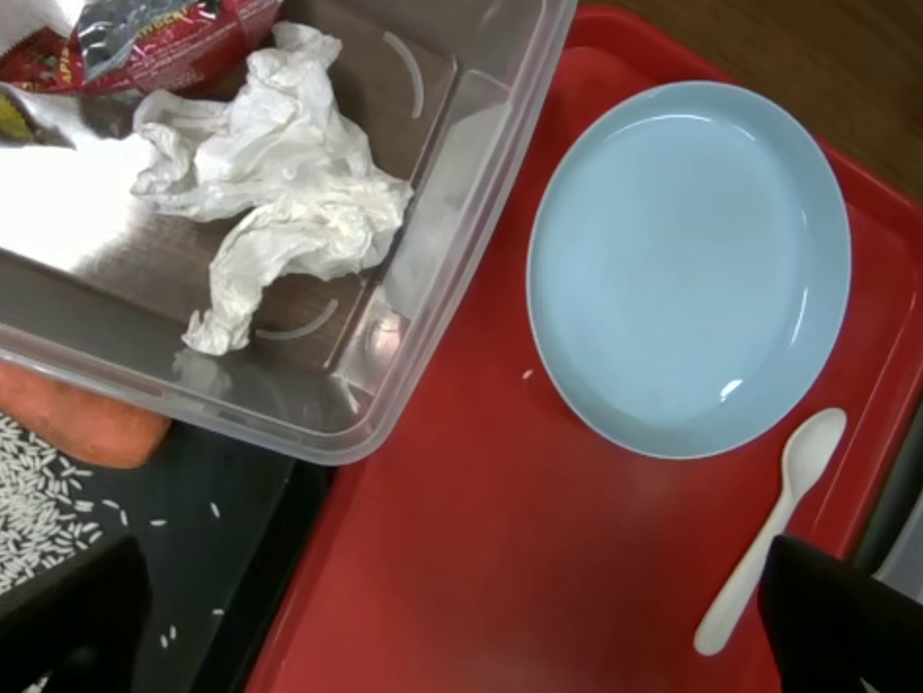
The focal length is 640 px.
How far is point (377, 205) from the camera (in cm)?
25.0
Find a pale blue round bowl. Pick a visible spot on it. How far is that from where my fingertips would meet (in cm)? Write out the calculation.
Where the fingertips would meet: pixel (453, 567), depth: about 9.5 cm
Pale blue round bowl: pixel (689, 246), depth: about 33.0 cm
Forward = object depth - fingertip depth = 33.0 - 9.5 = 23.5 cm
Right of the fingertips: about 12.1 cm
Down from the fingertips: about -8.4 cm
Total distance = sqrt(forward^2 + right^2 + down^2) = sqrt(23.5^2 + 12.1^2 + (-8.4)^2) = 27.7 cm
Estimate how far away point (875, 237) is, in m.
0.363
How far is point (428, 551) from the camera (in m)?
0.312
